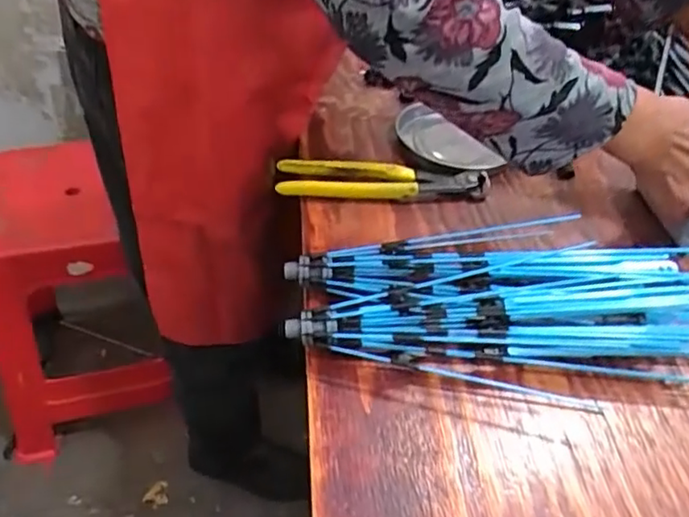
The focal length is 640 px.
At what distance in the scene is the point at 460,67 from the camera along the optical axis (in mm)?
450

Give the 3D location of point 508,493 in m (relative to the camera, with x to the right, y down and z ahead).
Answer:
(0.104, 0.149, 0.402)

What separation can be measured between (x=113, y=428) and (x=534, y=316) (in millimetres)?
1063

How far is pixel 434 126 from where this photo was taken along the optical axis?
2.395 feet

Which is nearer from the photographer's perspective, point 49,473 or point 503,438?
point 503,438

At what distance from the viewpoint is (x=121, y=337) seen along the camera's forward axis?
1562 mm

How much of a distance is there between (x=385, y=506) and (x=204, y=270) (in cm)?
43.8

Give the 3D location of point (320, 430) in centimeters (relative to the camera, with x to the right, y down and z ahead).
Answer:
(-1.6, 11.5, 42.6)

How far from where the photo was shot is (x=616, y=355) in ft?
1.567

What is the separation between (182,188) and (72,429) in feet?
2.713

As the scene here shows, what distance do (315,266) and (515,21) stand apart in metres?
0.230

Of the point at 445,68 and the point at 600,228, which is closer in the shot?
the point at 445,68

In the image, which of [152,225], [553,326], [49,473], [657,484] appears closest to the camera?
[657,484]

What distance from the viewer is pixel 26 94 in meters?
1.682

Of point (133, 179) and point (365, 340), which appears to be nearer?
point (365, 340)

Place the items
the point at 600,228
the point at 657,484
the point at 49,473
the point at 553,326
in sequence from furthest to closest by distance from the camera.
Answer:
the point at 49,473 → the point at 600,228 → the point at 553,326 → the point at 657,484

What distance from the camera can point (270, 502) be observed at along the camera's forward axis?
1.205 metres

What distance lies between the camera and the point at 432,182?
0.629m

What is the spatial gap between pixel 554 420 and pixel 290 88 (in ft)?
1.270

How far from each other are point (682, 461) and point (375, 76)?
55.2cm

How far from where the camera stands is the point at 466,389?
45.9 cm

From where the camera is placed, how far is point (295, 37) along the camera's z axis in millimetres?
545

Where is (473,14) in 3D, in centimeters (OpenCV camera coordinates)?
(8.7, -16.4, 42.8)
